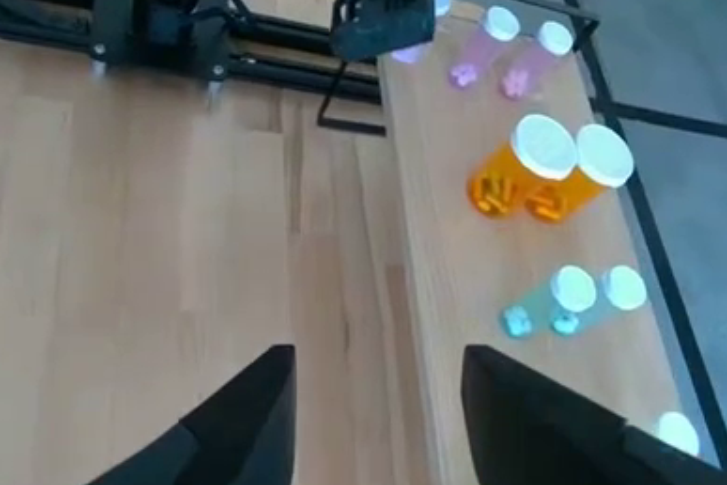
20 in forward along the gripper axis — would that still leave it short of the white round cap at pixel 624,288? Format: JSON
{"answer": false}
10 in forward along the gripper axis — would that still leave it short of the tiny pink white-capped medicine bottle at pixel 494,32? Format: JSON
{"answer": true}
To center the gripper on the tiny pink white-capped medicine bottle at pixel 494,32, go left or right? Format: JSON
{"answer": "right"}
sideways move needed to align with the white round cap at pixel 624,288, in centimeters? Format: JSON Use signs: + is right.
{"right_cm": 17.9}
